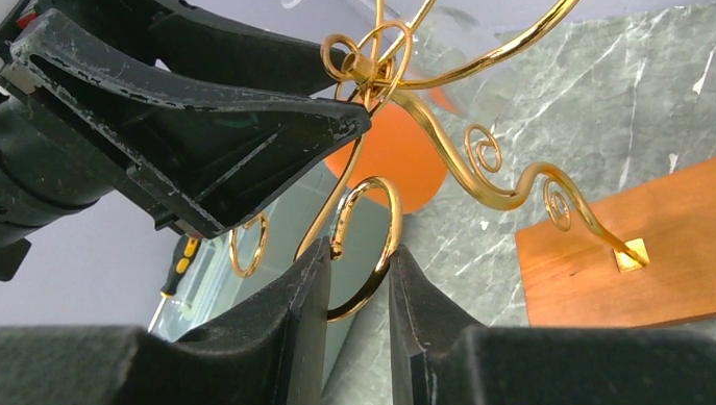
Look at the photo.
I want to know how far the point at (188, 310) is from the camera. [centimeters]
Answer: ~59.0 centimeters
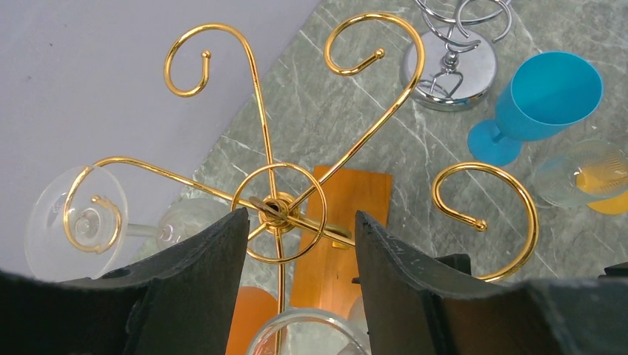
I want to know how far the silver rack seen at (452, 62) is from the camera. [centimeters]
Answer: ~49.2 centimeters
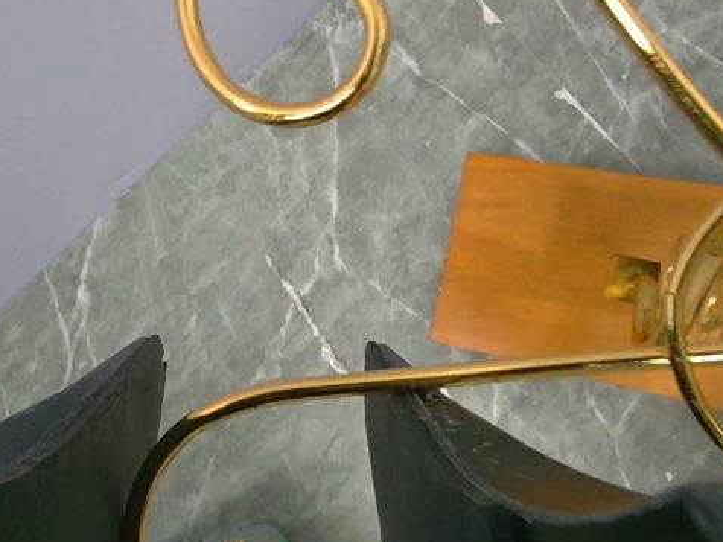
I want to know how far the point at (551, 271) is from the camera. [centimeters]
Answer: ~40.5 centimeters
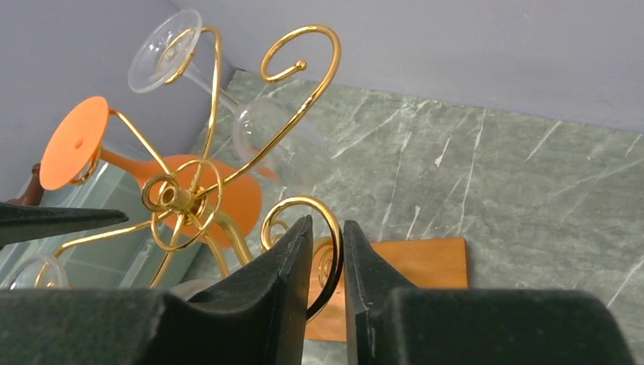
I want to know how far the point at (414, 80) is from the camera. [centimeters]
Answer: ~53.0 centimeters
